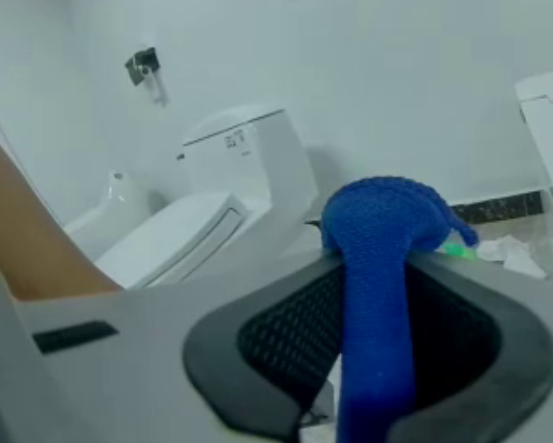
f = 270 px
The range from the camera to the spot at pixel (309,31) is 761 millimeters.
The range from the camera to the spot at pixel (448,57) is 558 millimeters.
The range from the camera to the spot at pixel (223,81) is 1110 millimeters.
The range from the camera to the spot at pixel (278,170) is 817 millimeters.
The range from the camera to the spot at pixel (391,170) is 892 millimeters.
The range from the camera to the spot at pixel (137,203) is 1903 millimeters.
